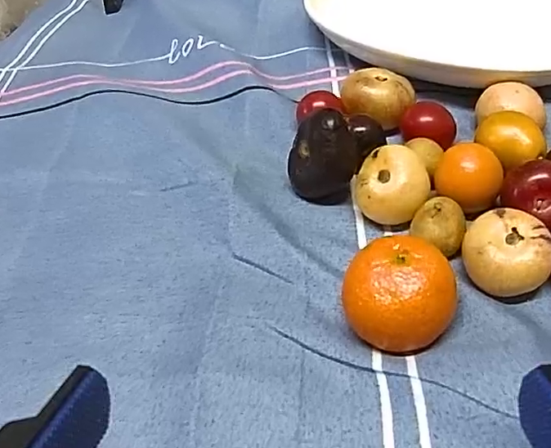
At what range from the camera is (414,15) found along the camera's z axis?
40.8cm

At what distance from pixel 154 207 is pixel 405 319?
6.09 inches

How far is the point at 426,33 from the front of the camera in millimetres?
382

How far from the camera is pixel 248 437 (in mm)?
175

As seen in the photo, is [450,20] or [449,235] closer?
[449,235]

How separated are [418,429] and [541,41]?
1.134 ft

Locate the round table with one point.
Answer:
(148, 238)

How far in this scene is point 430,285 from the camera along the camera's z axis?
17.9 centimetres

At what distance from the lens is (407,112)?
0.279m

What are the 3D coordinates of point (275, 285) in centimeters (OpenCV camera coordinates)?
(0.0, 2.7, 22.3)

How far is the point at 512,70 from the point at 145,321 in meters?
0.254

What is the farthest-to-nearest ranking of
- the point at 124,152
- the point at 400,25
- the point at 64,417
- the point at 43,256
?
the point at 400,25, the point at 124,152, the point at 43,256, the point at 64,417

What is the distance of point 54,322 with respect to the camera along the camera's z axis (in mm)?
224

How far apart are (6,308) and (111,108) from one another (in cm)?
17.1

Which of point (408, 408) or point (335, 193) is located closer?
point (408, 408)

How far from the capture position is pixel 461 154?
235 mm

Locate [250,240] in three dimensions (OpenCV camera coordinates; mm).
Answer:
(-12, 8, 241)

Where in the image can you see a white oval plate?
(517, 54)

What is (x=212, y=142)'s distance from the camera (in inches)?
12.07
